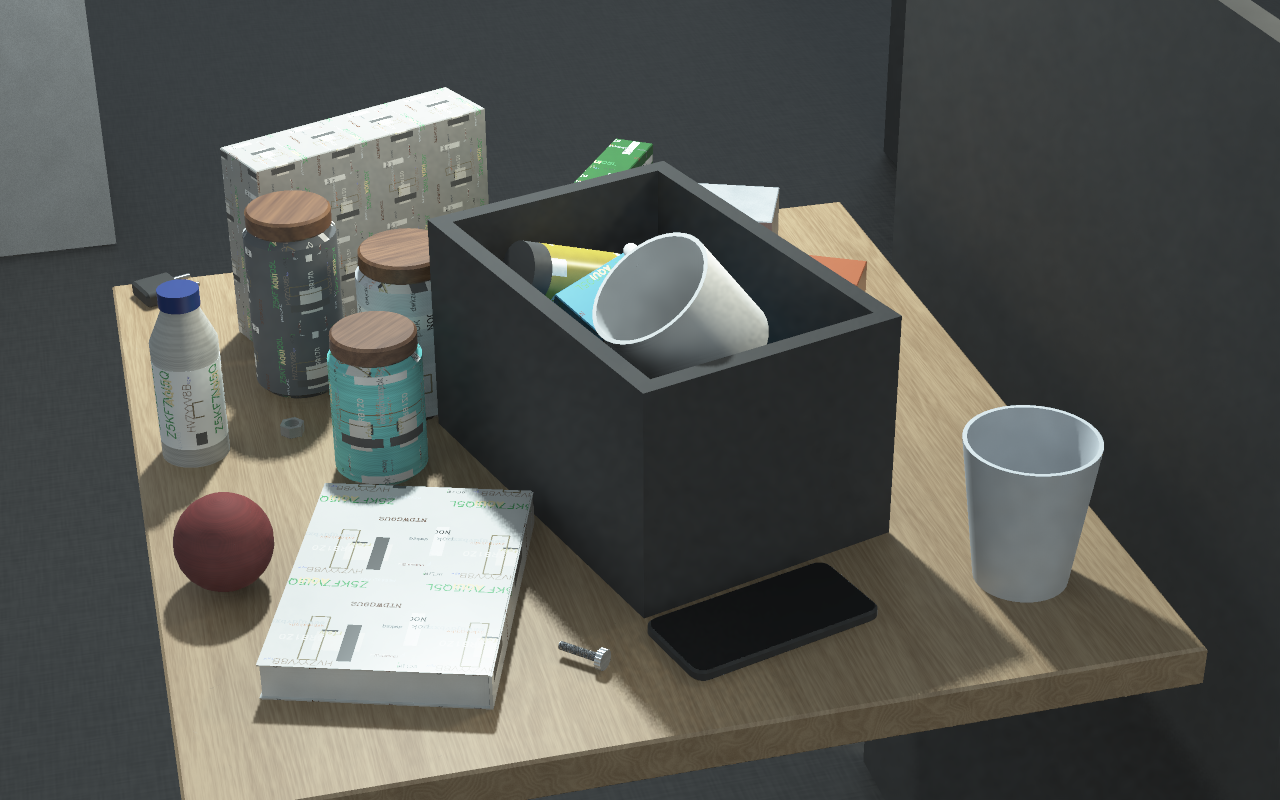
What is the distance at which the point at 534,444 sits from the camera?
1.56 metres

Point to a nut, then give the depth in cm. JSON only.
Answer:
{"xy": [292, 427], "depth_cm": 168.4}

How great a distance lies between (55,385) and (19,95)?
506 mm

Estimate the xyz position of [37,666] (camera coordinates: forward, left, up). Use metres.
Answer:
(2.557, 0.684, -0.303)

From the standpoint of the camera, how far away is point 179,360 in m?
1.61

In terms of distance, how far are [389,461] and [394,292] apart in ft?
0.42

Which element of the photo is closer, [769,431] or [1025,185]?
[769,431]

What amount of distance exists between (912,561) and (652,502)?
20.8 centimetres

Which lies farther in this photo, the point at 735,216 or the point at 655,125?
the point at 655,125

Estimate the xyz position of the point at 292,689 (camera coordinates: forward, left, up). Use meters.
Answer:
(1.405, 0.217, -0.181)

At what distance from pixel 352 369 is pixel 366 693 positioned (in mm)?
272

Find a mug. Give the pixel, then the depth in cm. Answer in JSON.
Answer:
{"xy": [661, 296], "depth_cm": 153.2}

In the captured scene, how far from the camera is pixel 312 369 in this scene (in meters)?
1.72

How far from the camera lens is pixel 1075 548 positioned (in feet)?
4.89

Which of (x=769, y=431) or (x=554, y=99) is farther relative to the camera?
(x=554, y=99)

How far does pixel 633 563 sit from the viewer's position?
1.47 metres

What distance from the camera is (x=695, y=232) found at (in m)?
1.67

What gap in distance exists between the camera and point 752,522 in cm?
149.7

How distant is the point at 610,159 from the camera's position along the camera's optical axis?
1903 mm
